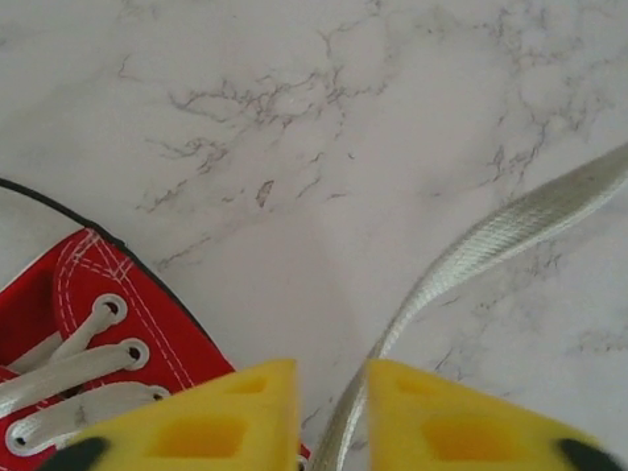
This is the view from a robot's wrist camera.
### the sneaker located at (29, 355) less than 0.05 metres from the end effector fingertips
No

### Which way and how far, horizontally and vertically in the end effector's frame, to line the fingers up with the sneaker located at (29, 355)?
Left: 0.084 metres, down: 0.029 metres

